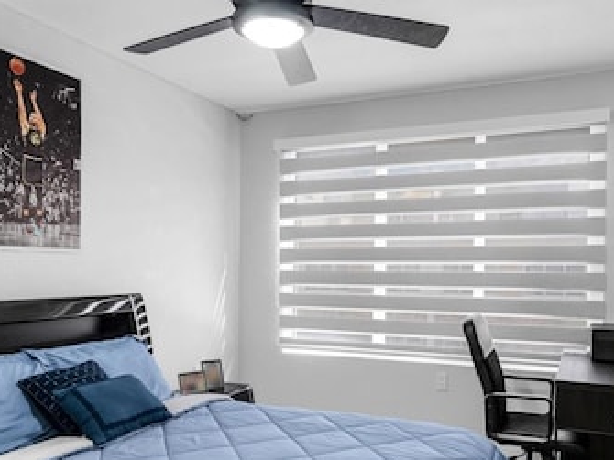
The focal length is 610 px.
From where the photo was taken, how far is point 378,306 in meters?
4.48

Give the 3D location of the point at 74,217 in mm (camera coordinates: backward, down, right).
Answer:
(-3486, -66, -1279)

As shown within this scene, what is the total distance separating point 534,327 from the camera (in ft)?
13.0

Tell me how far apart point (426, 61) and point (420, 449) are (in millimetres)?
2333

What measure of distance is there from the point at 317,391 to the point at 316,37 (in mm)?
2565

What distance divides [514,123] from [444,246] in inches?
37.1

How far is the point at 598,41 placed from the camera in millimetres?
3373

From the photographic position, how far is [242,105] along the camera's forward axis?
477cm

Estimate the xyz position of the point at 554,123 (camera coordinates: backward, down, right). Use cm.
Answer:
(-391, -68, 160)

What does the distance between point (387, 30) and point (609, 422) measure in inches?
70.7

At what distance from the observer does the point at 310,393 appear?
463 centimetres

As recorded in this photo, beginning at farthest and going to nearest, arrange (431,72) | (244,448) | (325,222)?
(325,222)
(431,72)
(244,448)

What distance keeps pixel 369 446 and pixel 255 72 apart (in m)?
2.50

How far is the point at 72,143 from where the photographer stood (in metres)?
3.48

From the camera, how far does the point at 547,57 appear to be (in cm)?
364

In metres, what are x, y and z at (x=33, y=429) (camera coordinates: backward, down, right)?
(-2.57, 0.83, -1.12)

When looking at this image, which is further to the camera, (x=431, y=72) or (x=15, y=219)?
(x=431, y=72)

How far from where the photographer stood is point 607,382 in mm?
2517

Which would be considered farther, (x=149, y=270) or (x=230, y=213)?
(x=230, y=213)

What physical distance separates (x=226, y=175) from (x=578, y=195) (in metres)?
2.56

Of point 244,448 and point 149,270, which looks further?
point 149,270

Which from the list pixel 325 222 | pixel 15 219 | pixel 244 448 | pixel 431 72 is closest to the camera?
pixel 244 448

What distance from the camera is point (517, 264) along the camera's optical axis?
4.04 meters
